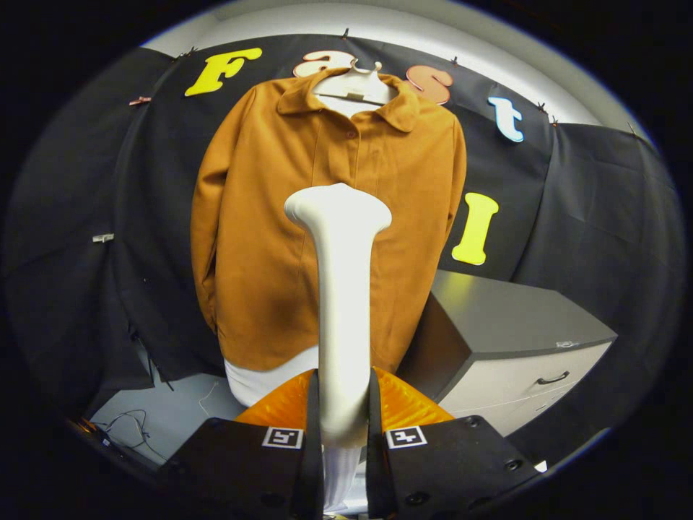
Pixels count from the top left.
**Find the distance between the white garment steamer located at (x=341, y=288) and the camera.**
I'd estimate 129 millimetres.

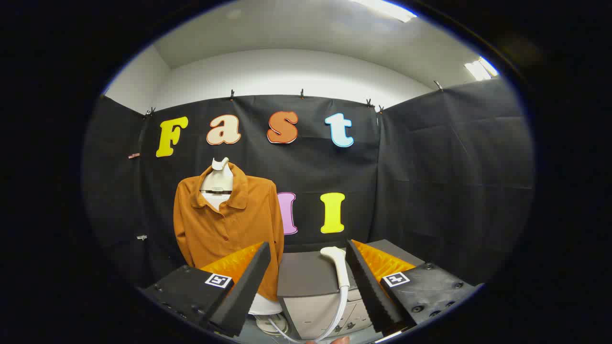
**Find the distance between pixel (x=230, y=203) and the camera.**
I'd estimate 472 millimetres.

